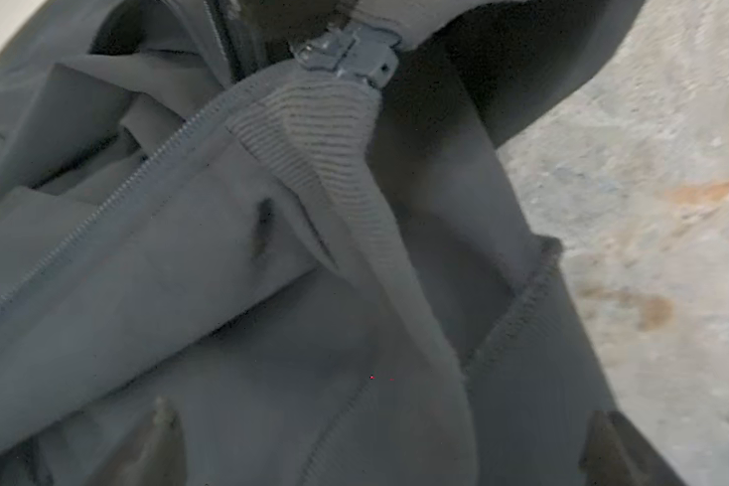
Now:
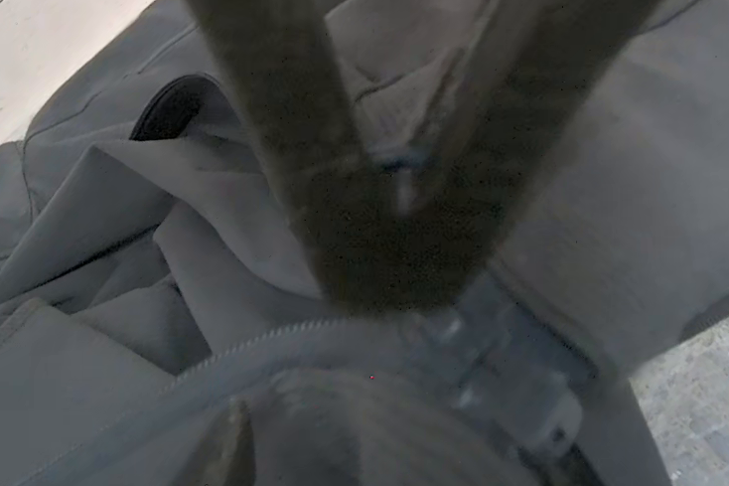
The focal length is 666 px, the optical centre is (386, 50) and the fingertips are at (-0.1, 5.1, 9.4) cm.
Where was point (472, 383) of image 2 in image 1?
[341, 65]
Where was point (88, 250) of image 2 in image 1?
[60, 160]
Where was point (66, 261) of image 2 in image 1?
[41, 172]
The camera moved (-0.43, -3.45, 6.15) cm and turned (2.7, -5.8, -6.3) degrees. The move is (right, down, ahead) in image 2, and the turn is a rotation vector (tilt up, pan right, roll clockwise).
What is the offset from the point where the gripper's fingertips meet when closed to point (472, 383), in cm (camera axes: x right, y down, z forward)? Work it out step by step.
Same point in image 1: (341, 65)
Lens distortion: small, but non-square pixels can throw off triangulation
Depth ≈ 8.9 cm
Right of the camera ≈ 1.2 cm
Down from the camera ≈ 4.1 cm
Offset = (right, down, depth) - fingertips = (1.2, 4.1, 8.9) - (-0.1, 5.1, 9.4) = (1.3, -1.0, -0.5) cm
If I closed now, would that point be between the fingertips? maybe
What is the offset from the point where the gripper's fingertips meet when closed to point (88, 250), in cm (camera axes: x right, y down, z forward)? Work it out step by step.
Same point in image 1: (60, 160)
Lens distortion: small
With the camera's turn undone = (60, 160) rotated by (-2.7, 5.8, 6.3) degrees = (126, 155)
Disparity in y = 155 - 250 = -95 px
Pixels from centre = 155 - 50 = 105 px
Depth = (focal length × move down - pixels from centre × move ahead) / disparity = (666 × (-3.45) - 105 × 6.15) / (-95) = (-2297.7 - 645.75) / (-95) = -2943.45 / (-95) = 31.0 cm
Right of the camera ≈ -13.8 cm
Down from the camera ≈ 8.7 cm
Offset = (right, down, depth) - fingertips = (-13.8, 8.7, 31.0) - (-0.1, 5.1, 9.4) = (-13.7, 3.6, 21.6) cm
If I closed now, would that point be between the fingertips? no
